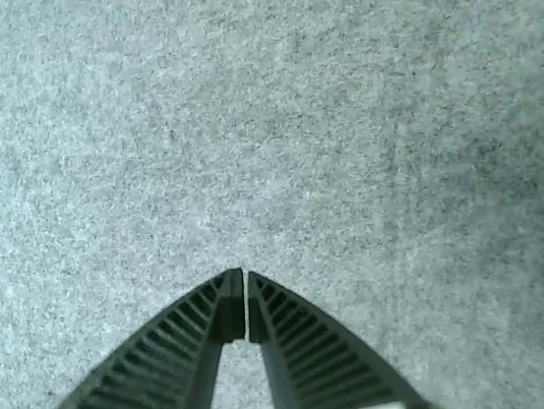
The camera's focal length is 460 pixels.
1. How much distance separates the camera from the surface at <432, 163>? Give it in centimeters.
22.2 cm
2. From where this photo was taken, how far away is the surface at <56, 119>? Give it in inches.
12.8 in
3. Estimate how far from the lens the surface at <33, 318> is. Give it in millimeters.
315 mm
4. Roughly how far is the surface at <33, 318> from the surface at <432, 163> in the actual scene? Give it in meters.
0.277 m
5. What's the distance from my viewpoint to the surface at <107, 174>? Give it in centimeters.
30.2 cm
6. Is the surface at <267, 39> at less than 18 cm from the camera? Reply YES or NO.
NO
